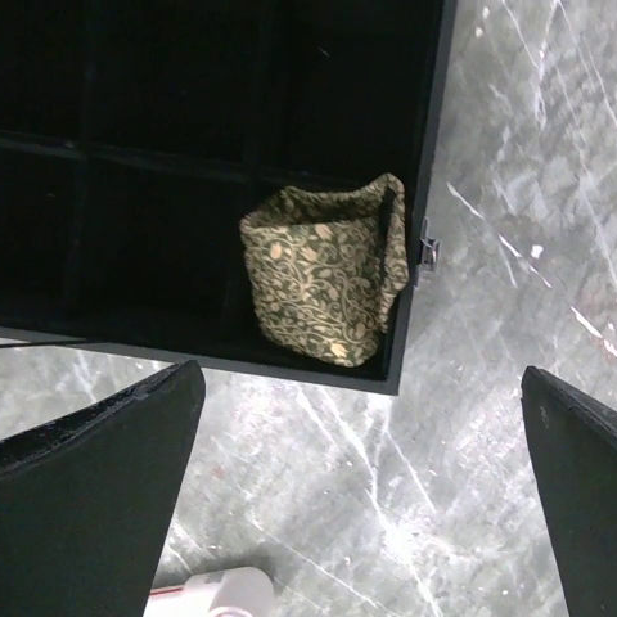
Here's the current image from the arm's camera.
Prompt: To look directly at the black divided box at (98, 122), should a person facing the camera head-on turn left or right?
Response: right

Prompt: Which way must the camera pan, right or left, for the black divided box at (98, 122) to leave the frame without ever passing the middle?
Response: right

